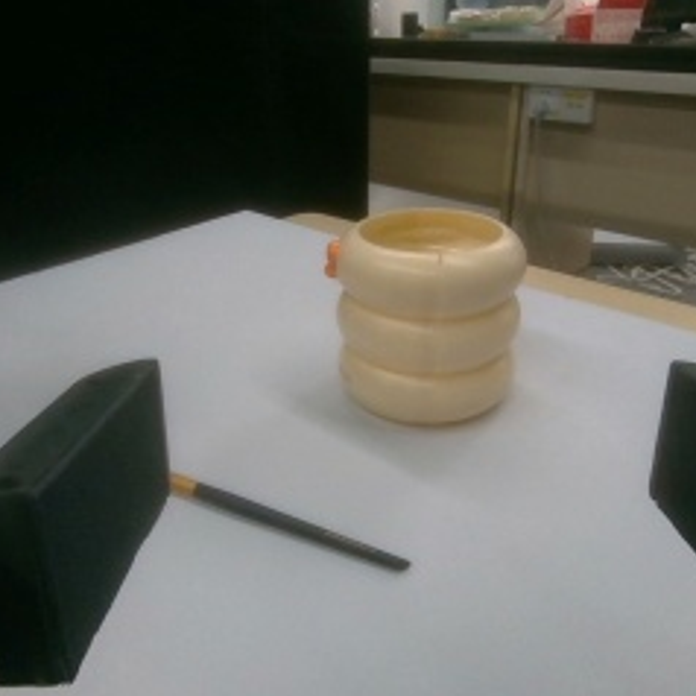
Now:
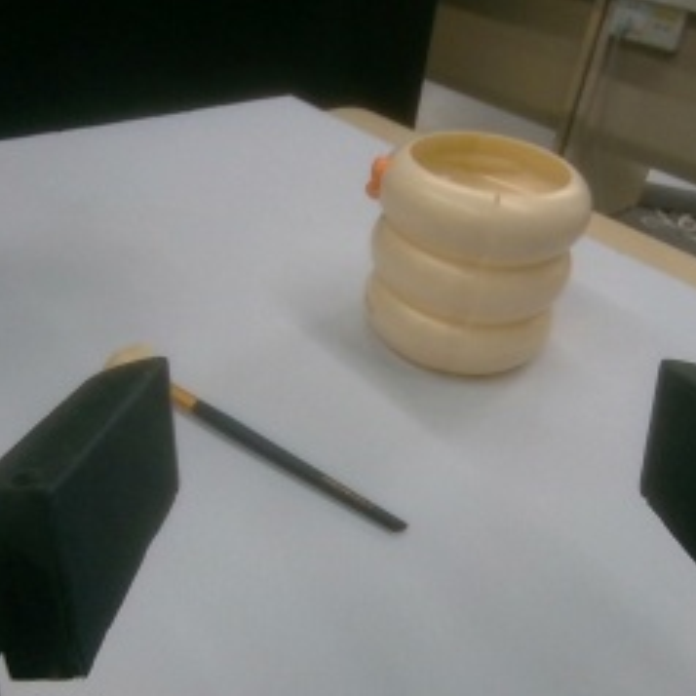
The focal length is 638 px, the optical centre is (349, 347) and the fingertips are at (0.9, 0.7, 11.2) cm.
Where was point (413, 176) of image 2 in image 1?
[364, 251]
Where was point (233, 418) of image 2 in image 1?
[230, 493]
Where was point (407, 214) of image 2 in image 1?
[364, 285]
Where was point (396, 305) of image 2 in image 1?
[368, 370]
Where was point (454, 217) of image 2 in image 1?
[405, 280]
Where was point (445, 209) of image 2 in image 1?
[397, 274]
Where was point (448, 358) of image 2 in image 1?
[424, 410]
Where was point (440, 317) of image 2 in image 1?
[409, 373]
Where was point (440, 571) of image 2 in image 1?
[447, 601]
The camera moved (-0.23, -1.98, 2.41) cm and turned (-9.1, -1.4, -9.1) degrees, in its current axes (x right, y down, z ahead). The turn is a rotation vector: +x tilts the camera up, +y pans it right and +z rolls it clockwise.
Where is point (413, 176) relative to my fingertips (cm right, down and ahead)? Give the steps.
Match in image 1: (364, 251)
Lens distortion: small
Corrected for the turn = (364, 251) rotated by (9.1, 1.4, 9.1) degrees = (404, 149)
Disparity in y = 149 - 176 = -27 px
Pixels from centre = 149 - 347 = -198 px
Depth = (focal length × move down - pixels from centre × move ahead) / disparity = (638 × (-1.98) - (-198) × 2.41) / (-27) = (-1263.24 - (-477.18)) / (-27) = -786.06 / (-27) = 29.1 cm
Right of the camera = (x - centre x) × depth / focal length = (413 - 349) × 29.1 / 638 = 2.9 cm
Down from the camera = (y - centre y) × depth / focal length = (176 - 347) × 29.1 / 638 = -7.8 cm
From the fingertips = (right, down, depth) - fingertips = (2.9, -7.8, 29.1) - (0.9, 0.7, 11.2) = (2.0, -8.5, 17.9) cm
If I closed now, would that point be between the fingertips? no
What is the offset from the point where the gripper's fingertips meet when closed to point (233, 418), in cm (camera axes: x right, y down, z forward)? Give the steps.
Match in image 1: (230, 493)
Lens distortion: small
Corrected for the turn = (230, 493) rotated by (9.1, 1.4, 9.1) degrees = (235, 371)
Disparity in y = 371 - 418 = -47 px
Pixels from centre = 371 - 347 = 24 px
Depth = (focal length × move down - pixels from centre × move ahead) / disparity = (638 × (-1.98) - 24 × 2.41) / (-47) = (-1263.24 - 57.84) / (-47) = -1321.08 / (-47) = 28.1 cm
Right of the camera = (x - centre x) × depth / focal length = (233 - 349) × 28.1 / 638 = -5.1 cm
Down from the camera = (y - centre y) × depth / focal length = (418 - 347) × 28.1 / 638 = 3.1 cm
From the fingertips = (right, down, depth) - fingertips = (-5.1, 3.1, 28.1) - (0.9, 0.7, 11.2) = (-6.0, 2.4, 16.9) cm
If I closed now, would that point be between the fingertips? no
